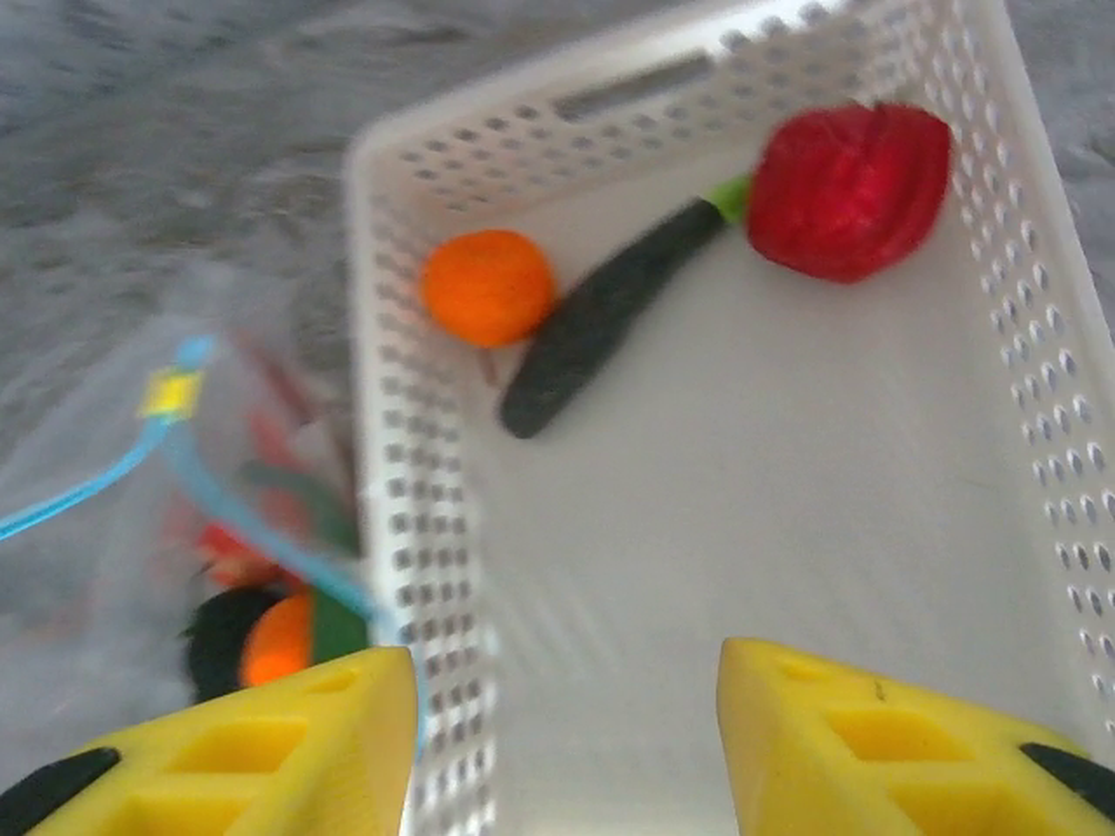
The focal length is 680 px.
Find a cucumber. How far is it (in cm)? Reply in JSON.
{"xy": [601, 314], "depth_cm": 30.5}
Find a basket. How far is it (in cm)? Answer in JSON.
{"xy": [1046, 436], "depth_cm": 23.7}
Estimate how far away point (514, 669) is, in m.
0.316
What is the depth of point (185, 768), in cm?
6.4
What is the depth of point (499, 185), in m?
0.337
